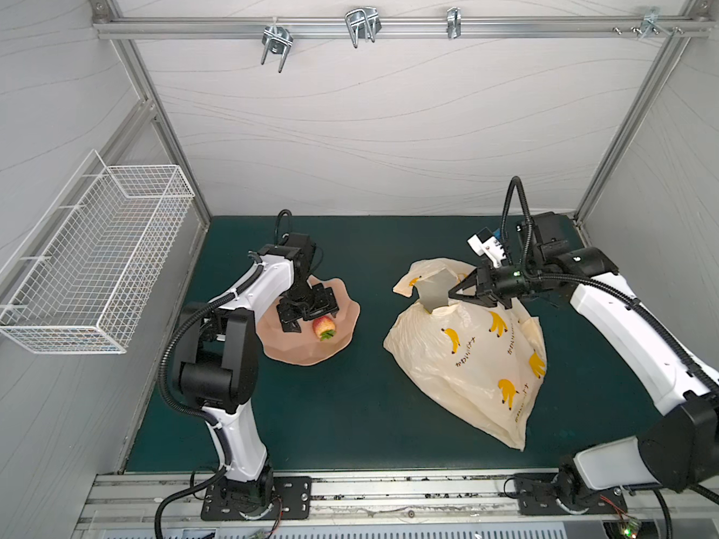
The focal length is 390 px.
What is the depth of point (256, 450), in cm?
62.8
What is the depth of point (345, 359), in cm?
88.5
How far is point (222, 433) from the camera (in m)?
0.56
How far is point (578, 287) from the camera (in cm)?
54.5
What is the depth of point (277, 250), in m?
0.72
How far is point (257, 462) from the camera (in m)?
0.65
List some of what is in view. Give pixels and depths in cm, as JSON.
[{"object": "cream plastic banana bag", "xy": [486, 366], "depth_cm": 78.7}]
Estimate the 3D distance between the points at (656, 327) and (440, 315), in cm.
33.2
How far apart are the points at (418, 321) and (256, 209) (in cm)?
72.5
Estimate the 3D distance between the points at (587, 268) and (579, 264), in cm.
1.3
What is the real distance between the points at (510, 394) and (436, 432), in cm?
17.1
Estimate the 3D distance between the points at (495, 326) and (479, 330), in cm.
4.1
